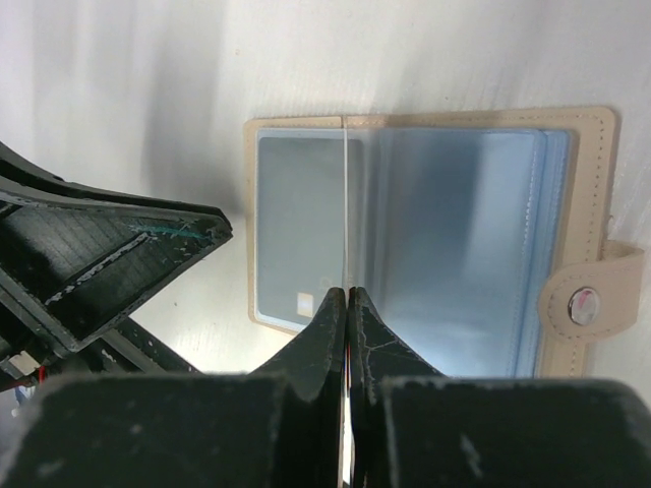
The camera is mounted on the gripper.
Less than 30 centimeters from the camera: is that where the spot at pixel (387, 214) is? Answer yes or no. yes
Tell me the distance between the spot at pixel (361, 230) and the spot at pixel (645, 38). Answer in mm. Looks like 116 millimeters.
